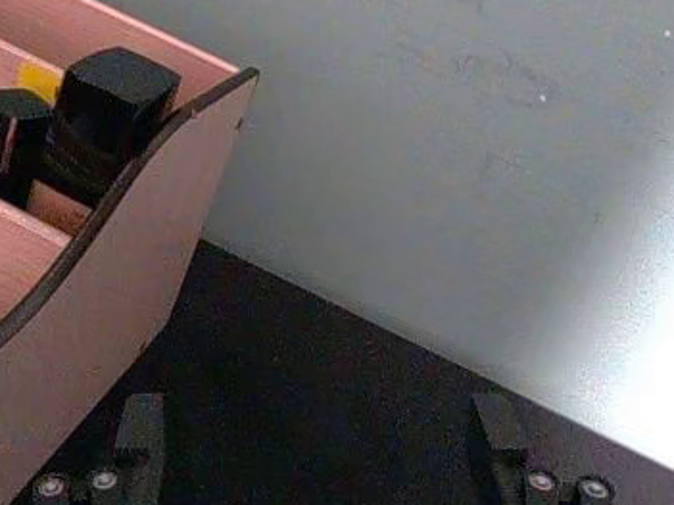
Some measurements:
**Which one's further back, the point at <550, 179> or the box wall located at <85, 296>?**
It would be the point at <550, 179>.

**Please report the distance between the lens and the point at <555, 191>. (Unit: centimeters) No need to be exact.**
Estimated at 40 cm.

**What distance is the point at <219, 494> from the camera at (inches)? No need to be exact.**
It's 12 in away.

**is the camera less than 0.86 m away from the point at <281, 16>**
Yep.

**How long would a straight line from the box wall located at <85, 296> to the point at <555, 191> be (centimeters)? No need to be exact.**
My estimate is 26 cm.

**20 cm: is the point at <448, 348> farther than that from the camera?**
Yep.

